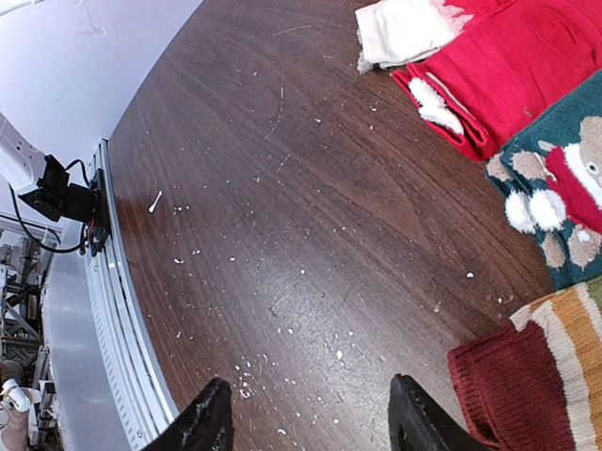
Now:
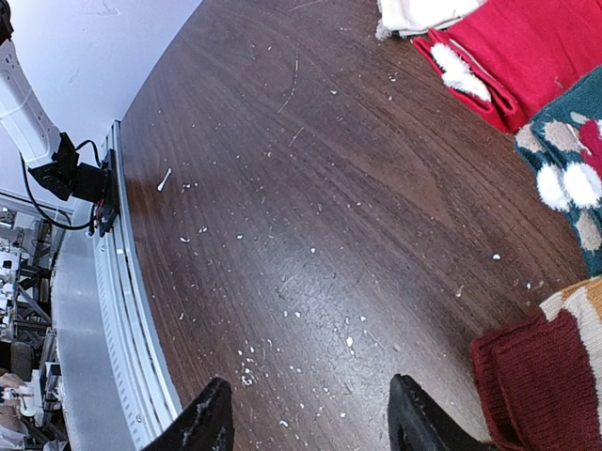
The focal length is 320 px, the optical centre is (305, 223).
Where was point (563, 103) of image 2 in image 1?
[532, 133]
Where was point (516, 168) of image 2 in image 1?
[488, 194]
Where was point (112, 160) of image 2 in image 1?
[101, 180]
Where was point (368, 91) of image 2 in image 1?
[350, 120]
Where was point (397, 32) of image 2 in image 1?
[378, 64]
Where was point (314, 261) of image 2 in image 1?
[304, 282]
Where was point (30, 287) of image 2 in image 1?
[17, 303]
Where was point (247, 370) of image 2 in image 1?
[245, 384]
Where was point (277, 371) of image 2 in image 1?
[274, 384]
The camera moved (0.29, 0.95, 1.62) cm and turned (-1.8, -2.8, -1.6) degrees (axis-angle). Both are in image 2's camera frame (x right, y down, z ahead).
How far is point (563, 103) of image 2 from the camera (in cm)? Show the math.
In image 1: (532, 133)
Lens distortion: too large to triangulate
Estimated depth ≈ 11.2 cm
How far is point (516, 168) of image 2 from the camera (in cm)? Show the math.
In image 1: (488, 194)
Lens distortion: too large to triangulate
Estimated depth ≈ 13.5 cm
